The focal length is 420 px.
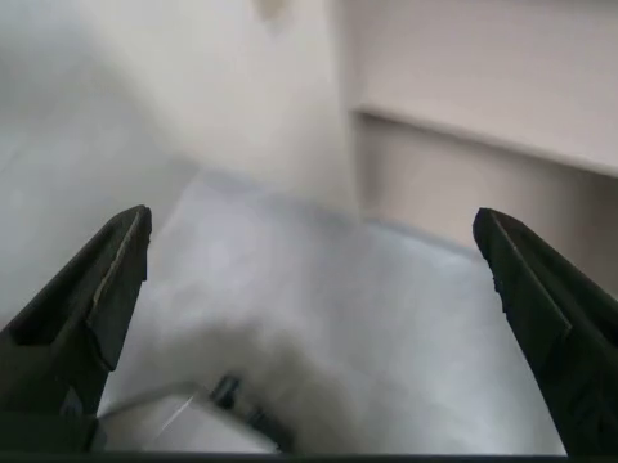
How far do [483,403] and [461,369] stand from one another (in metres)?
0.06

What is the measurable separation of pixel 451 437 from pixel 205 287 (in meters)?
0.53

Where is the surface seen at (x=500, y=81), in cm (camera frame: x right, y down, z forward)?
(19.5, -15.4, 44.1)

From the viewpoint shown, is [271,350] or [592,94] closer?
[592,94]

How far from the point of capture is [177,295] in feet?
2.90

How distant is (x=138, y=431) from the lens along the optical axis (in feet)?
1.78

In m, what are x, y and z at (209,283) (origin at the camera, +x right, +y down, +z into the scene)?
(-0.209, 0.109, 0.875)

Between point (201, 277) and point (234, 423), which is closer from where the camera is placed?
point (234, 423)

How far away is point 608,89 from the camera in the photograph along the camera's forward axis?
41.6 centimetres

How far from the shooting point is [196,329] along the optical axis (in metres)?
0.86

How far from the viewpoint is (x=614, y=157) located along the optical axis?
391 mm

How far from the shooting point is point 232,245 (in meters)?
0.89

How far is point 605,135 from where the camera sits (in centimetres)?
40.1

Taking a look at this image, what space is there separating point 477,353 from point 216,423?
1.368ft

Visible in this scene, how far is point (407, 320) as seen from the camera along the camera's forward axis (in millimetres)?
750

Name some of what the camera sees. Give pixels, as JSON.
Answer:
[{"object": "blurry floor", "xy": [299, 296]}]

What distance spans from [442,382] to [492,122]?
0.46m
